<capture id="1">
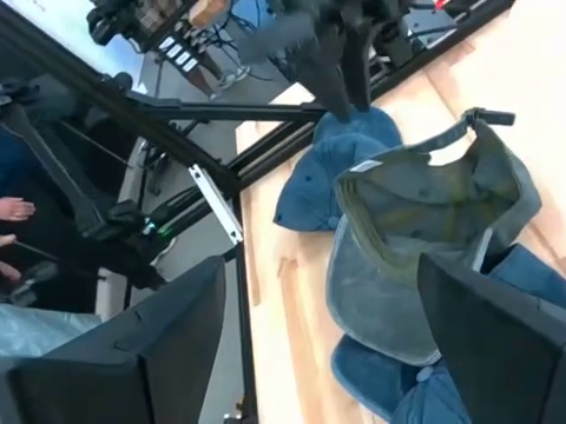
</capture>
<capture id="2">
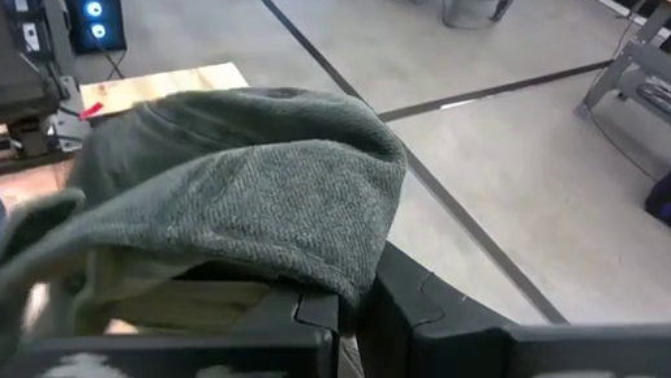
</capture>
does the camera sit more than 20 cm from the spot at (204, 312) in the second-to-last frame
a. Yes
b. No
b. No
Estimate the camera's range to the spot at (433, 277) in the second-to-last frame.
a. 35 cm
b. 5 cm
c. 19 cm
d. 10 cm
d. 10 cm
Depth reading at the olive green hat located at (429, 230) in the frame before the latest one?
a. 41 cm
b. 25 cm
a. 41 cm
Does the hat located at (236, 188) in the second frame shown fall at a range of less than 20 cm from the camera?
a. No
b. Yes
b. Yes
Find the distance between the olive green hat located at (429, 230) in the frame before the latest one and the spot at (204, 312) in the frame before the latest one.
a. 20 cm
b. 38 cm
b. 38 cm
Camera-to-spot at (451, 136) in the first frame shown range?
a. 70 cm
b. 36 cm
b. 36 cm
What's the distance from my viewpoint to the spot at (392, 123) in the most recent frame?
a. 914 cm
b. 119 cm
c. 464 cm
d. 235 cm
d. 235 cm
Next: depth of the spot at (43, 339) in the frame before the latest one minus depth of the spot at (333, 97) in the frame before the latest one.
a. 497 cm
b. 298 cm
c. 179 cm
c. 179 cm
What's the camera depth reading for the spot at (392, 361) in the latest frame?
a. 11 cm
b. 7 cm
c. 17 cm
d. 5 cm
b. 7 cm
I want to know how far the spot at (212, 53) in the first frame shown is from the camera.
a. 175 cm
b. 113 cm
a. 175 cm
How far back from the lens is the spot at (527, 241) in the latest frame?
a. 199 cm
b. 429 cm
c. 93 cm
a. 199 cm
